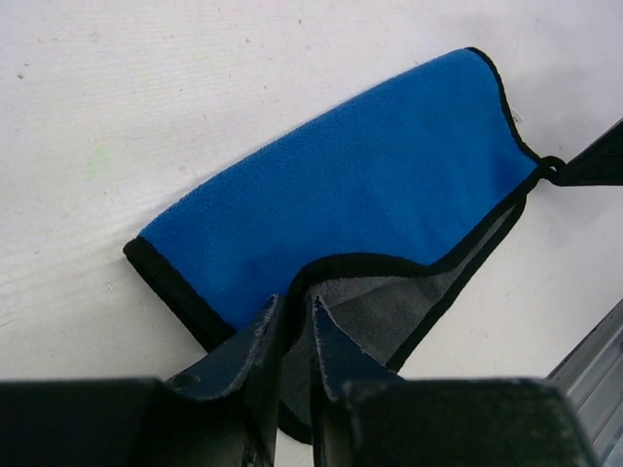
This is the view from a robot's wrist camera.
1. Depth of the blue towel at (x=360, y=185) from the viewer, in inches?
The blue towel at (x=360, y=185) sits about 8.6 inches away.
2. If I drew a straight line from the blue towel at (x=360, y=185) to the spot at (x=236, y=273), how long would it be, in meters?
Around 0.088 meters, point to point.
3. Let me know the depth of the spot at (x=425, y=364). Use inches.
The spot at (x=425, y=364) sits about 9.6 inches away.
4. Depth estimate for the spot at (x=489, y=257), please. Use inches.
Looks like 11.5 inches.
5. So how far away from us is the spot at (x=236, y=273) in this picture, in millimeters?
Estimated at 177 millimeters.
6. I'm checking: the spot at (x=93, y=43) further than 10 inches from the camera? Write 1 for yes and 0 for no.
0
